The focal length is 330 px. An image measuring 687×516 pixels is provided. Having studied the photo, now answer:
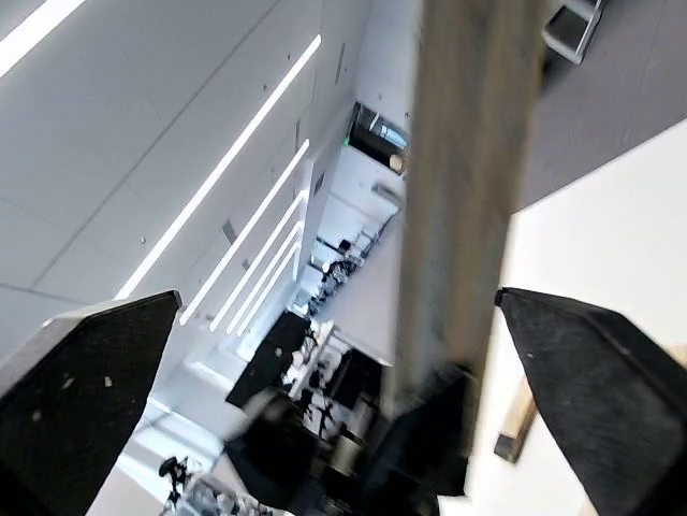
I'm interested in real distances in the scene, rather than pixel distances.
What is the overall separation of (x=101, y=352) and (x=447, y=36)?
0.12m

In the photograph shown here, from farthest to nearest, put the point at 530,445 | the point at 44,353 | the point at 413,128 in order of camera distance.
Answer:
the point at 530,445, the point at 413,128, the point at 44,353

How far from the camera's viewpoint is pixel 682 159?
1.058 ft

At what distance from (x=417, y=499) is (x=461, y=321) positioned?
8.5 centimetres

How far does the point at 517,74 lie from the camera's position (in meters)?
0.10

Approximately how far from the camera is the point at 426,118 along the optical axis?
9.9 centimetres

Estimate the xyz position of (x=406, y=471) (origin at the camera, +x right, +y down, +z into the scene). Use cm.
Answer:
(2.6, 7.8, 13.2)

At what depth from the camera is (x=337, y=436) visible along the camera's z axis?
17.1cm

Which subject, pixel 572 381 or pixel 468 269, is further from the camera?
pixel 468 269

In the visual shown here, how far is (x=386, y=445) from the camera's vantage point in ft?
0.42

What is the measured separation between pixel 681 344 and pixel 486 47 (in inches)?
10.89

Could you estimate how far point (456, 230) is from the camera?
0.11 metres

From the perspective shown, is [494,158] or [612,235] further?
[612,235]

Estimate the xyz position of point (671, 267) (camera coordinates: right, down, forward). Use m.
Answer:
(0.283, -0.010, 0.276)

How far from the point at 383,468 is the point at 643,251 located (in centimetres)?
34.3

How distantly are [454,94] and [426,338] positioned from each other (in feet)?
0.26

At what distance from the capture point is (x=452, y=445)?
12.5 cm

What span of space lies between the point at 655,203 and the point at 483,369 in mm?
355

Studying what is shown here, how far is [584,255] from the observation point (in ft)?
1.26

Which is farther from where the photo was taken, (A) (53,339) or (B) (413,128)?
(B) (413,128)

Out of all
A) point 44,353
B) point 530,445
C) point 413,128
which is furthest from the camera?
point 530,445

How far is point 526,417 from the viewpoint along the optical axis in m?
0.33

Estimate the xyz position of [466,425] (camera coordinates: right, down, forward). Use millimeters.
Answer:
(47, 55, 121)
